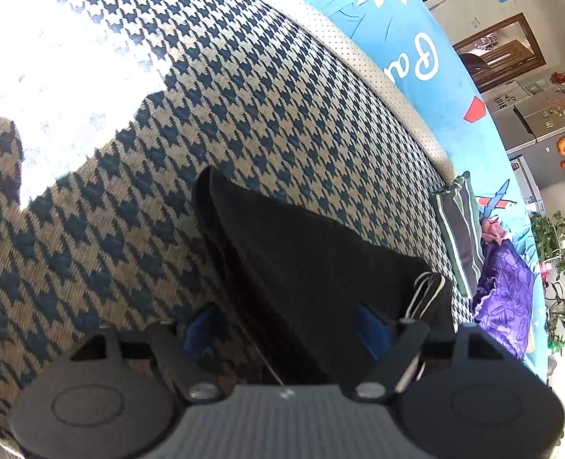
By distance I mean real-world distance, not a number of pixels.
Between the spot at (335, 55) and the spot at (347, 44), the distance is 2.7 cm.
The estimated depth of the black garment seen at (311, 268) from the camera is 19.3 cm.
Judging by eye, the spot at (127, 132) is 15.4 cm from the camera.
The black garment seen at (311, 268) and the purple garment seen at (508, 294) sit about 54.1 cm from each other.
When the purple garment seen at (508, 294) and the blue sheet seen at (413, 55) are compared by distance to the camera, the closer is the blue sheet.
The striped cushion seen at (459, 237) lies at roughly 40.4 cm from the camera.
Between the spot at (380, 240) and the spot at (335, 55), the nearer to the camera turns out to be the spot at (380, 240).
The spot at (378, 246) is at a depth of 27.5 cm.
